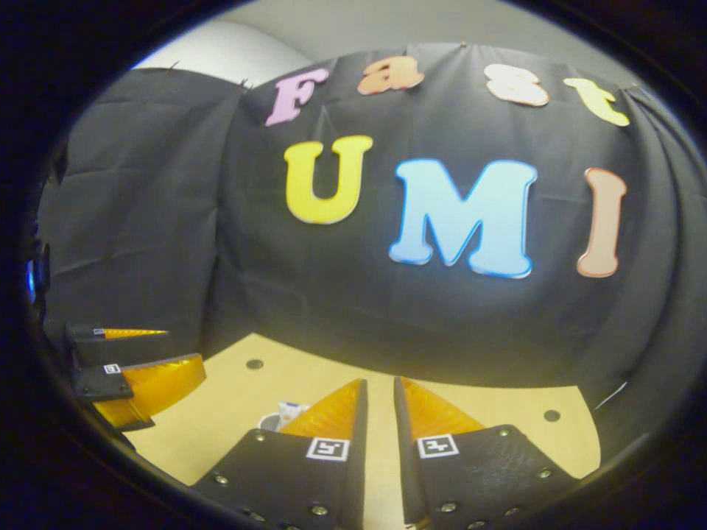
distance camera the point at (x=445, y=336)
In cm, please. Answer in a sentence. In camera coordinates, the point at (x=445, y=336) has a depth of 56 centimetres.
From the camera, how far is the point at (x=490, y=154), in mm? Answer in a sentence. Measured from the camera, the point at (x=490, y=154) is 472 millimetres away.
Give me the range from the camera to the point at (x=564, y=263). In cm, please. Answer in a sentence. Measured from the camera, the point at (x=564, y=263) is 40 centimetres away.
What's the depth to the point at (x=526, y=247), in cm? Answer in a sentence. In this image, the depth of the point at (x=526, y=247) is roughly 45 centimetres.
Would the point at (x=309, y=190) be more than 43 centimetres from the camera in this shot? Yep
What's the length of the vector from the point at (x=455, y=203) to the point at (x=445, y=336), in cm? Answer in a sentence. The actual distance between the point at (x=455, y=203) and the point at (x=445, y=336) is close to 38 centimetres.
